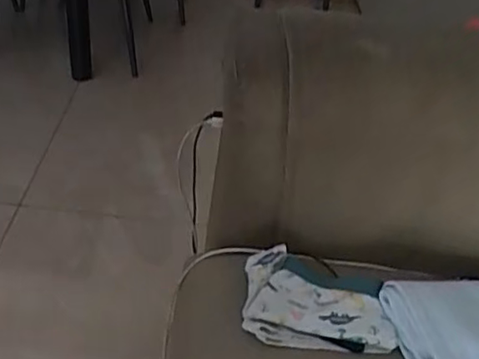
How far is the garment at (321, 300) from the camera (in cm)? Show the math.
Opposite edges: (242, 317), (394, 328)
Real size: about 16.2 cm
Size in pixels = sqrt((394 - 242)^2 + (328 - 317)^2) = 152 px
Focal length: about 630 px
Depth = focal length * real size / size in pixels = 630 * 16.2 / 152 = 67.1 cm
